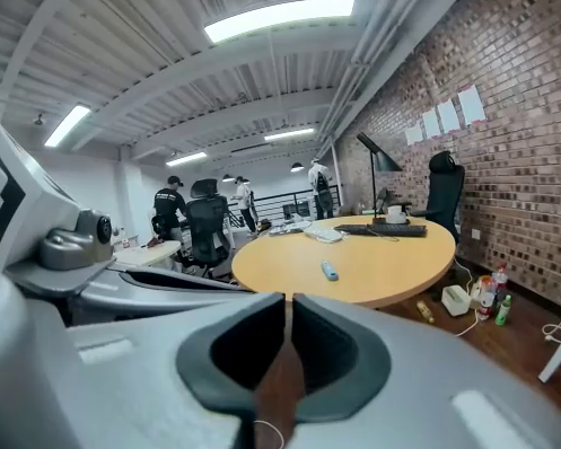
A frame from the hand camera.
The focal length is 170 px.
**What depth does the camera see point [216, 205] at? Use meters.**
1.704

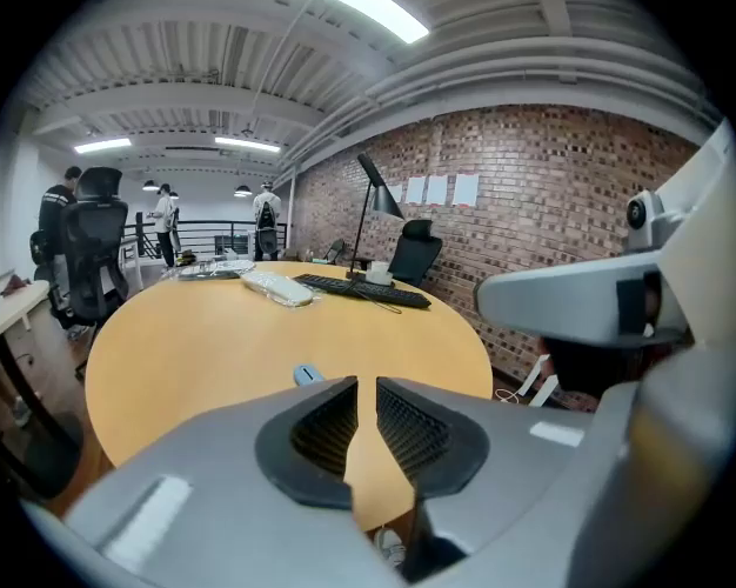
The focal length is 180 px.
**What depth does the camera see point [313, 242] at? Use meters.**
3.564

